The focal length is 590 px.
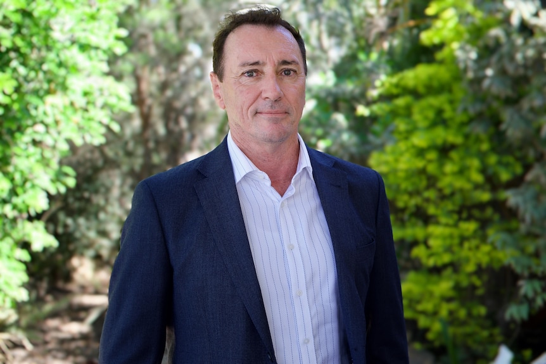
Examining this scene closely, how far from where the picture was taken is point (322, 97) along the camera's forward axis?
5980mm

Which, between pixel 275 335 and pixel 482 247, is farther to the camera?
pixel 482 247

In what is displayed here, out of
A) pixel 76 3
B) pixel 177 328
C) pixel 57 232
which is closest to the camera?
pixel 177 328

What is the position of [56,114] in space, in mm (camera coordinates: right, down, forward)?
(-1383, -429, 3746)

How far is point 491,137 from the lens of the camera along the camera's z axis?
202 inches

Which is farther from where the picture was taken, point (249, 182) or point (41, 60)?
point (41, 60)

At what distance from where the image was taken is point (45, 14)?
11.2 ft

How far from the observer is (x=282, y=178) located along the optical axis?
6.19 feet

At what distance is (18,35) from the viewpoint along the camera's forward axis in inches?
140

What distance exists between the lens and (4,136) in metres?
3.66

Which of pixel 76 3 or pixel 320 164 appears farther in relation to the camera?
pixel 76 3

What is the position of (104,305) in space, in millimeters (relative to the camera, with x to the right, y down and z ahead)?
(-2380, 1741, 8258)

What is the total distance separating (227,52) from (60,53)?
226 cm

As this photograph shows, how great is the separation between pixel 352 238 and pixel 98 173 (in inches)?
268

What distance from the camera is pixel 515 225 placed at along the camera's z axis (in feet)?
17.0

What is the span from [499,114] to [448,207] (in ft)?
3.05

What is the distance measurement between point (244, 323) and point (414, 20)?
4.74 m

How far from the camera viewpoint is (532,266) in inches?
184

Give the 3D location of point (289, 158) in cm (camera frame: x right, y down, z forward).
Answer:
(5, -8, 189)

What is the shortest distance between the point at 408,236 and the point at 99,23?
3287mm

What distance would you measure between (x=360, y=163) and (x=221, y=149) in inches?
168

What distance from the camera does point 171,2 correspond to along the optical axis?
9.36 metres

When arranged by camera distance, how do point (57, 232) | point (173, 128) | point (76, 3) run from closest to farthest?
1. point (76, 3)
2. point (57, 232)
3. point (173, 128)
